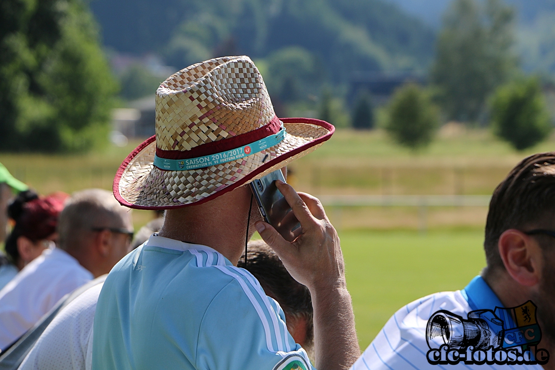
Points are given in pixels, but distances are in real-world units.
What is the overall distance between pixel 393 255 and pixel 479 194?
1833 centimetres

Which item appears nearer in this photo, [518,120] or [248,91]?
[248,91]

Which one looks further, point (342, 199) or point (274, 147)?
point (342, 199)

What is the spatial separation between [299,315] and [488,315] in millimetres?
846

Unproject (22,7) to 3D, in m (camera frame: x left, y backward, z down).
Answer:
(16.76, -41.28, -11.68)

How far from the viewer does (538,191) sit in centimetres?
204

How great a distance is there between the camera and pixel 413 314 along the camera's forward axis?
7.17 feet

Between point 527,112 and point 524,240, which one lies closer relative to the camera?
point 524,240

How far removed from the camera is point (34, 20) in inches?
1767

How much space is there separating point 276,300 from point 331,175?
34.8 m

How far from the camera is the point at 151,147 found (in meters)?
2.44

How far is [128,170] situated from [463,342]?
4.33ft

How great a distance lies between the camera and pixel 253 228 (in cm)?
199

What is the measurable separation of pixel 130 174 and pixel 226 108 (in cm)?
59

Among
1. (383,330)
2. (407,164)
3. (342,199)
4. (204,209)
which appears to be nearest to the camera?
(204,209)

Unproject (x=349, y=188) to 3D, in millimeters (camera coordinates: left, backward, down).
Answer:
(-4093, -35750, 179)

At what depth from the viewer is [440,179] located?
1419 inches

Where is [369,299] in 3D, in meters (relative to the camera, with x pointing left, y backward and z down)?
(-1.61, -11.02, 2.01)

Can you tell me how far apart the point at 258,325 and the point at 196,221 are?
416 mm

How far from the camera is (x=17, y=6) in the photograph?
135 feet

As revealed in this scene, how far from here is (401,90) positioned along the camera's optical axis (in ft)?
215

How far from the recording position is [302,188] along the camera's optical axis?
33250 millimetres

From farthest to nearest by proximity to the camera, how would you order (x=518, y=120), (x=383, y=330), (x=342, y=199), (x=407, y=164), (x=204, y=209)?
(x=518, y=120) → (x=407, y=164) → (x=342, y=199) → (x=383, y=330) → (x=204, y=209)
